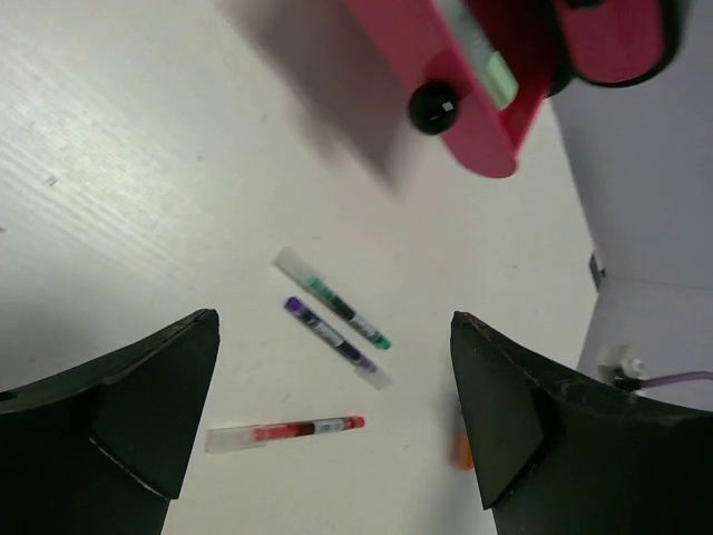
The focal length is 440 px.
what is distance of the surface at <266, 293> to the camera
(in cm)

~29.1 cm

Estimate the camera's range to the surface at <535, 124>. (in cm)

~56.6 cm

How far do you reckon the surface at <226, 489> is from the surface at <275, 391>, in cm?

~6.9 cm

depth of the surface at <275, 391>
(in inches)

~12.0 in

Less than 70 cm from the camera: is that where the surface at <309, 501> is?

yes

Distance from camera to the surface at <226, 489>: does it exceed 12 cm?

yes

